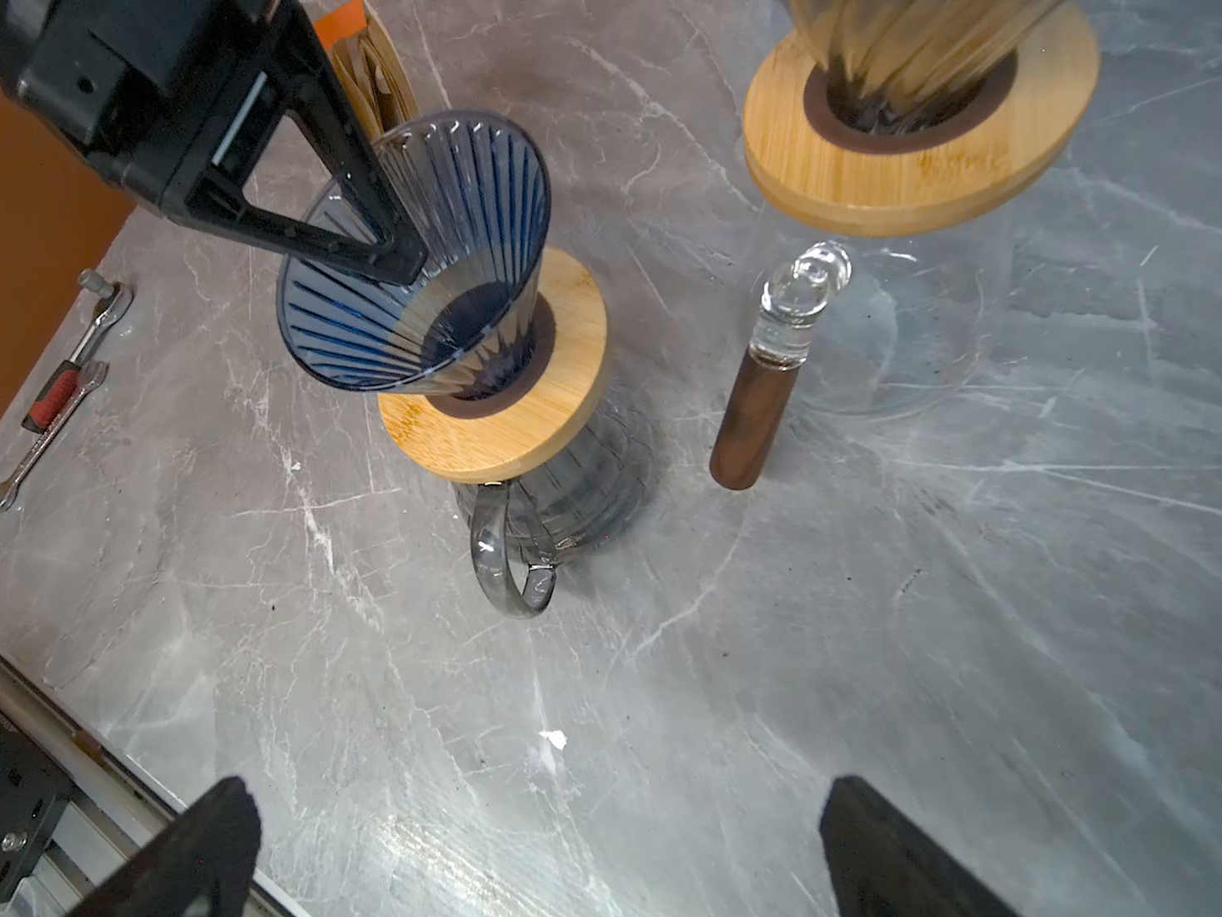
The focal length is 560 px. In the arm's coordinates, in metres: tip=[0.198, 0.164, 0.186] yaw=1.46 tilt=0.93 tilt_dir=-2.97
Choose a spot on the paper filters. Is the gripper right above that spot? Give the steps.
Paper filters: pixel (373, 79)
Spot straight below the gripper: (682, 769)
Error right in the picture ~ -0.146 m
Error up in the picture ~ 0.379 m
Picture right, in the arm's axes = (cos(yaw), sin(yaw)) = (cos(1.46), sin(1.46)) = (0.111, 0.994)
Picture up, in the arm's axes = (-sin(yaw), cos(yaw)) = (-0.994, 0.111)
Move = error right * picture right + error up * picture up = -0.146 * (0.111, 0.994) + 0.379 * (-0.994, 0.111) = (-0.393, -0.103) m
New position = tip + move = (0.198, 0.164) + (-0.393, -0.103) = (-0.195, 0.061) m
Distance to move = sqrt((-0.393)**2 + (-0.103)**2) = 0.406 m
Lined up (within 0.02 m)? 0.406 >= 0.02, so no
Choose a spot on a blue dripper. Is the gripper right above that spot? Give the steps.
Blue dripper: pixel (457, 199)
Spot straight below the gripper: (682, 769)
Error right in the picture ~ -0.043 m
Error up in the picture ~ 0.180 m
Picture right, in the arm's axes = (cos(yaw), sin(yaw)) = (cos(1.46), sin(1.46)) = (0.111, 0.994)
Picture up, in the arm's axes = (-sin(yaw), cos(yaw)) = (-0.994, 0.111)
Move = error right * picture right + error up * picture up = -0.043 * (0.111, 0.994) + 0.180 * (-0.994, 0.111) = (-0.184, -0.023) m
New position = tip + move = (0.198, 0.164) + (-0.184, -0.023) = (0.014, 0.141) m
Distance to move = sqrt((-0.184)**2 + (-0.023)**2) = 0.185 m
Lined up (within 0.02 m)? 0.185 >= 0.02, so no
